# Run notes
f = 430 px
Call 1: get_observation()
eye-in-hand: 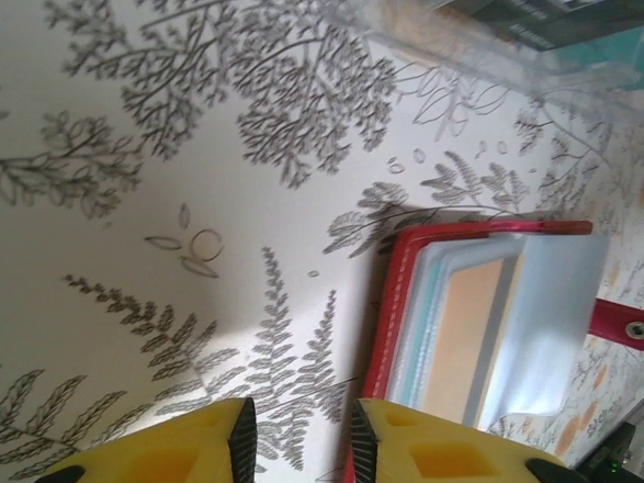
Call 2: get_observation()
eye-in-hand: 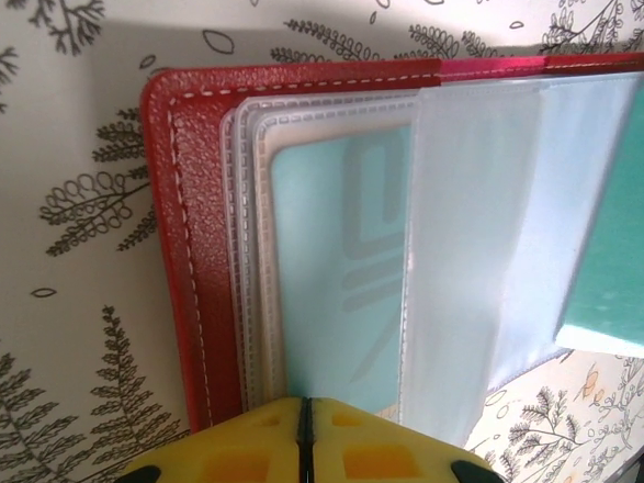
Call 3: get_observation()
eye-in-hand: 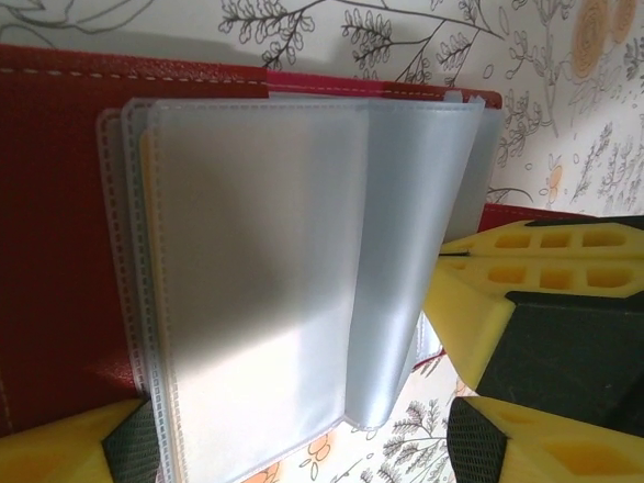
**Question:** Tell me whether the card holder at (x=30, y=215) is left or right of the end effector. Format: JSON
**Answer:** {"result": "left"}

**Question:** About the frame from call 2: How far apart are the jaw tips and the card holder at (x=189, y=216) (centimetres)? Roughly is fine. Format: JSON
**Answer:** {"result_cm": 5}

